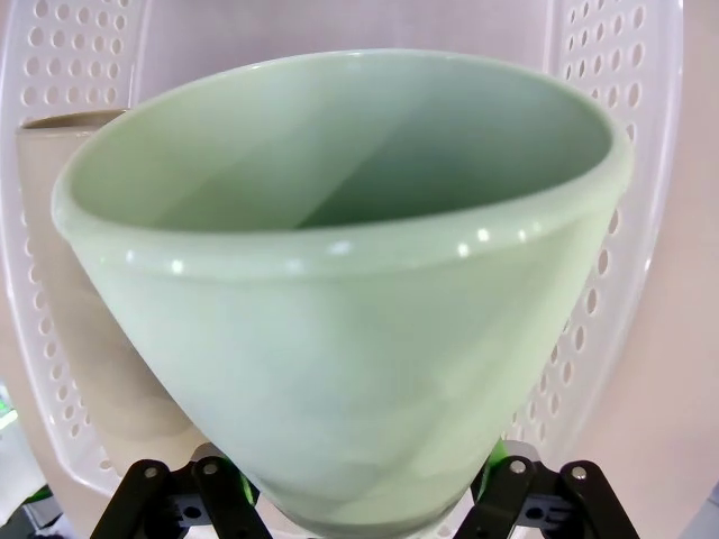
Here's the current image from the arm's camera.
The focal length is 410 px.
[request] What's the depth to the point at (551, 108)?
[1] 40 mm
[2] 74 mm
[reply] [2] 74 mm
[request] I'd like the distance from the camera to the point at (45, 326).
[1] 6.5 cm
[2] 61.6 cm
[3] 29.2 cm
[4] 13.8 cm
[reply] [4] 13.8 cm
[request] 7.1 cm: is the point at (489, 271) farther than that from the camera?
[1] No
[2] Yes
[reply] [1] No
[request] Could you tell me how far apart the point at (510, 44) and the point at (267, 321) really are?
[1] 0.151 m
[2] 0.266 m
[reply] [1] 0.151 m
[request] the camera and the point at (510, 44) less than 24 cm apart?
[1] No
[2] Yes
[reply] [2] Yes
